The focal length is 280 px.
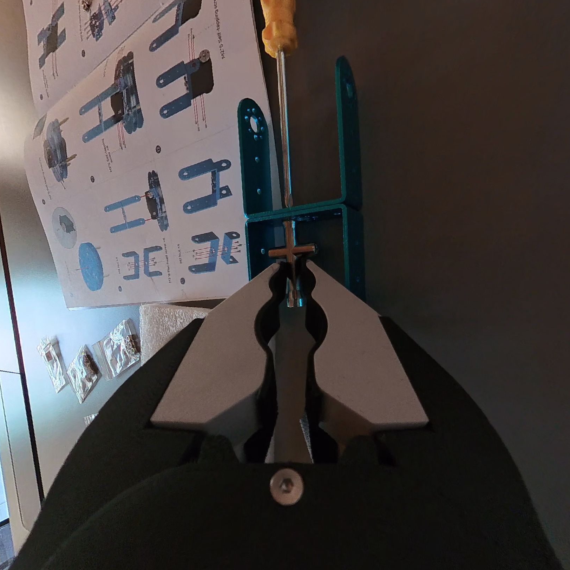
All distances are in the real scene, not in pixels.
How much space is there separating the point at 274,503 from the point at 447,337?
4.33 inches

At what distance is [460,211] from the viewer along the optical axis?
0.12 meters

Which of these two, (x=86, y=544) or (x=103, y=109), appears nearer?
(x=86, y=544)

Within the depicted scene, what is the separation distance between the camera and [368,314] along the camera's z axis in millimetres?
96

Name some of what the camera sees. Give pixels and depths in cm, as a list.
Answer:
- small silver cross wrench [290,251]: 14.6 cm
- white foam square [163,321]: 21.1 cm
- dark table [469,171]: 11.8 cm
- open instruction sheet [133,135]: 22.0 cm
- screwdriver [279,14]: 12.9 cm

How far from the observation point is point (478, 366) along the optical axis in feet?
0.40

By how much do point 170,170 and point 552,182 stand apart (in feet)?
0.71

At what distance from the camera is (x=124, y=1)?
22.3cm

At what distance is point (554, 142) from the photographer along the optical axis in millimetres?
103

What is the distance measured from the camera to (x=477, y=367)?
0.12 meters

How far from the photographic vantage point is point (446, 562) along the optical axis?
40mm

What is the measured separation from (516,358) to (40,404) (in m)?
0.51

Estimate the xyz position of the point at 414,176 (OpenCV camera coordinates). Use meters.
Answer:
(0.060, -0.049, 0.129)

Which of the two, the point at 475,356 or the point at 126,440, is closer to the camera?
the point at 126,440

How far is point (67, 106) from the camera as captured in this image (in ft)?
0.85

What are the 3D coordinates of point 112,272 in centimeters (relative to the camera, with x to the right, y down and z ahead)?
(-15.7, -1.1, 26.5)

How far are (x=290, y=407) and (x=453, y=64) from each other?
190mm

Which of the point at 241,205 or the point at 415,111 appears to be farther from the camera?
the point at 241,205
